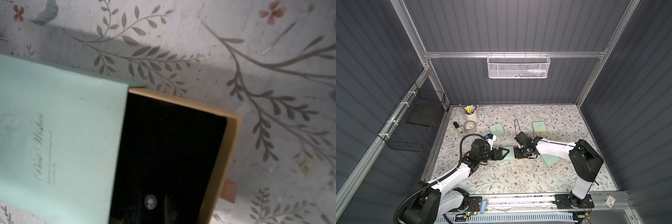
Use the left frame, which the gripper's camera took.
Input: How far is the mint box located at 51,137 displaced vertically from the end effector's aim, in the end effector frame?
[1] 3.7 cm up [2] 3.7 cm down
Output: 1
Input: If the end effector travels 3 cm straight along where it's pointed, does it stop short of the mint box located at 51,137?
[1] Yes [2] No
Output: 2
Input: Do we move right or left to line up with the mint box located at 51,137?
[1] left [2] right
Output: 1
